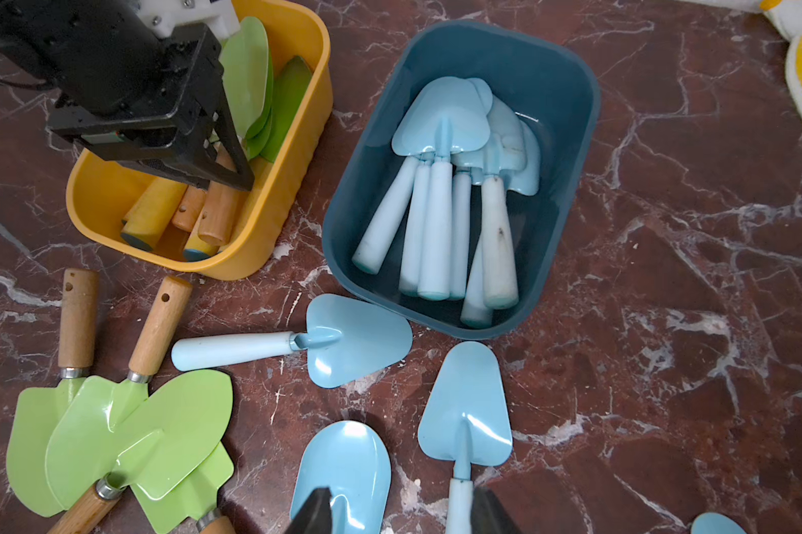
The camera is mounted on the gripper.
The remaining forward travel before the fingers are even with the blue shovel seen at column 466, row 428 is 148mm.
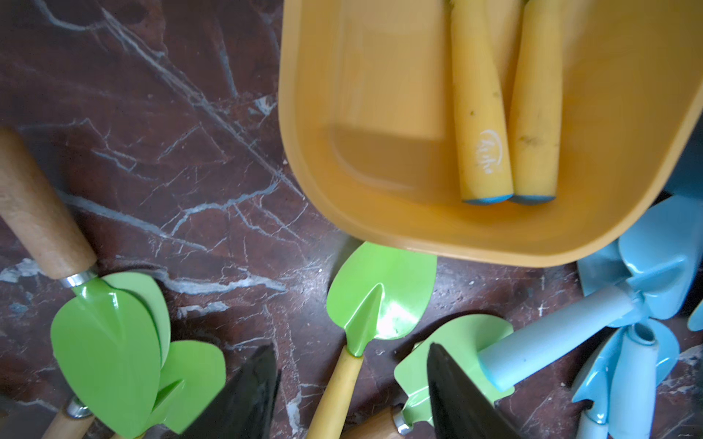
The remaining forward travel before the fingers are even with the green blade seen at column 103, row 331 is 58mm.
